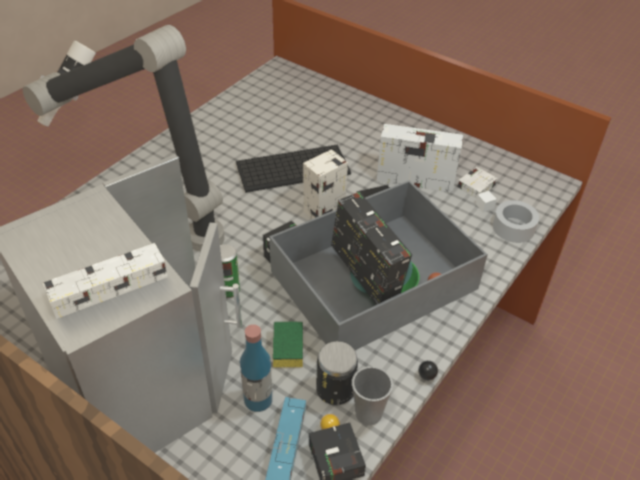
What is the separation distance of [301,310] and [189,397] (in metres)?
0.378

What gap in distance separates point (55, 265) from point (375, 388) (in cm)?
66.0

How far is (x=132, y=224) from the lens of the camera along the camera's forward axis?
1.277 metres

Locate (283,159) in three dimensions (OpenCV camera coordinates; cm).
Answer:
(-10.3, -22.7, 201.1)

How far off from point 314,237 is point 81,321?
721 millimetres

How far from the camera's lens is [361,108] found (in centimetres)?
222.3

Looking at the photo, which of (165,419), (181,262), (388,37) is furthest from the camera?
(388,37)

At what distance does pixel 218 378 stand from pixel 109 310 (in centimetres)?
35.9

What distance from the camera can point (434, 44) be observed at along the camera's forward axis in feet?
12.289

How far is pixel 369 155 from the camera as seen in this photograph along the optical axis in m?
2.058

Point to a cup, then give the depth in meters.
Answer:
(371, 388), 1.447 meters

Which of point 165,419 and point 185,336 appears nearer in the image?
point 185,336

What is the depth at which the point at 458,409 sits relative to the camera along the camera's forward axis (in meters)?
2.200

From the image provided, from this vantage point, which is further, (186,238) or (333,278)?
(333,278)

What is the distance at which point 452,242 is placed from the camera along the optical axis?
1720 millimetres

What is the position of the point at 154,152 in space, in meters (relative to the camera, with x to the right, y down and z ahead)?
(-0.475, -0.251, 2.050)

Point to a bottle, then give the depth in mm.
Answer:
[256, 372], 1360 mm

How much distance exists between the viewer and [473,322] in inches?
64.28

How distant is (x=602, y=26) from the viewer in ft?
12.840
